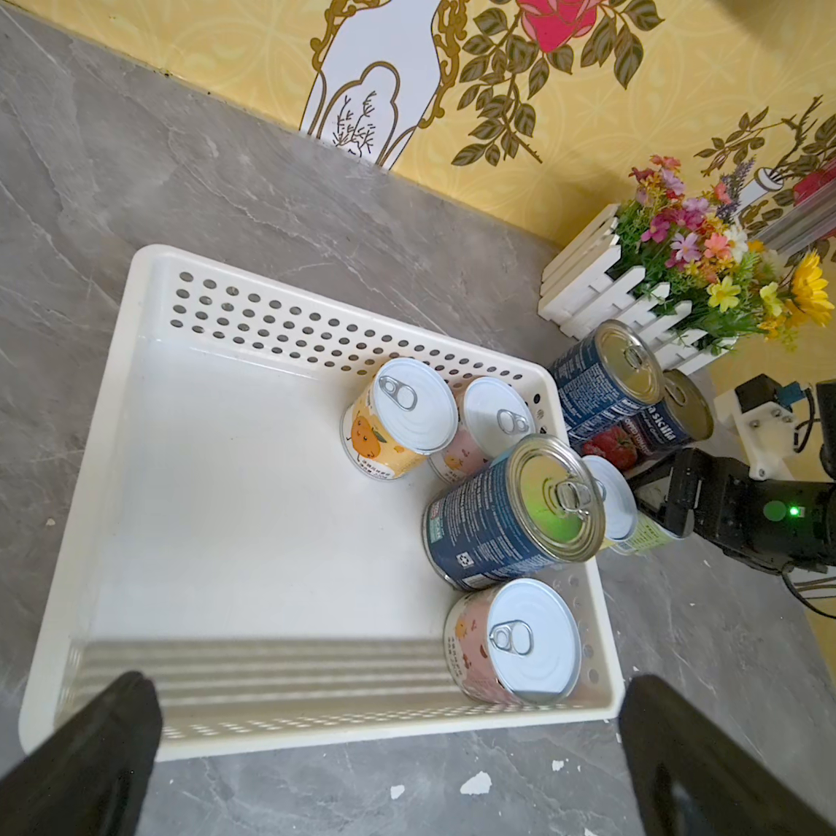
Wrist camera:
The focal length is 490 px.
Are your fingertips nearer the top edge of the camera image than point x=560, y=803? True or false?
True.
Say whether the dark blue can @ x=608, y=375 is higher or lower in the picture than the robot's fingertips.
Higher.
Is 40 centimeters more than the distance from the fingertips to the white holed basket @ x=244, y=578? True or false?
True.
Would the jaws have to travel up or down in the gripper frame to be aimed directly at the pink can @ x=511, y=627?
Down.
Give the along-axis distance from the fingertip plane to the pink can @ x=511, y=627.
Approx. 17.4 centimeters.
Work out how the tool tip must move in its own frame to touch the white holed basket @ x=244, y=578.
Left by 9.1 centimeters, down by 14.4 centimeters, forward by 18.4 centimeters.
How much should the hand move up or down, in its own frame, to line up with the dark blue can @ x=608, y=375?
Down by 7.2 centimeters.
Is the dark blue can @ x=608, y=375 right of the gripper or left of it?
Right.
